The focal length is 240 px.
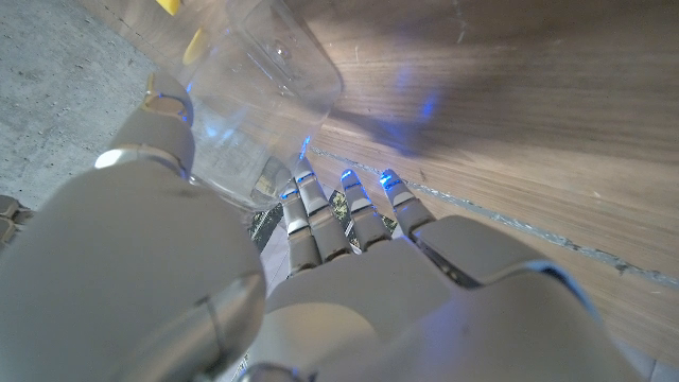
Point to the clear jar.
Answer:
(260, 96)

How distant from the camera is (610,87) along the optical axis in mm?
71

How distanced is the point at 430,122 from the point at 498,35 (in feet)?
0.193

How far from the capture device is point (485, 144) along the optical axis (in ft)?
0.405

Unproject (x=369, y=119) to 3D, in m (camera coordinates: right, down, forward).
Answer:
(0.025, -0.051, 0.170)

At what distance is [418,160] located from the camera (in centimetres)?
18.2

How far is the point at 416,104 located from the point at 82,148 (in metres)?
0.869

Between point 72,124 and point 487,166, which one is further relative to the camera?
point 72,124

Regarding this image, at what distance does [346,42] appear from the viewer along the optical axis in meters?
0.119

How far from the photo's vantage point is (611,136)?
0.082m

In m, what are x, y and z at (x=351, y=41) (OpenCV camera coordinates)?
(0.009, -0.069, 0.116)

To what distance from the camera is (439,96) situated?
112 millimetres

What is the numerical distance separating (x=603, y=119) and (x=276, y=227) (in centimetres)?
76.5

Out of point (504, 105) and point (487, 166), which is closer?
point (504, 105)

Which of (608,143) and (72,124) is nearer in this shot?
(608,143)

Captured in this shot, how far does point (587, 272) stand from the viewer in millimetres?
176

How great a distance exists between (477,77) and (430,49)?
0.070 ft

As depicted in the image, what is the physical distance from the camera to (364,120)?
177 mm
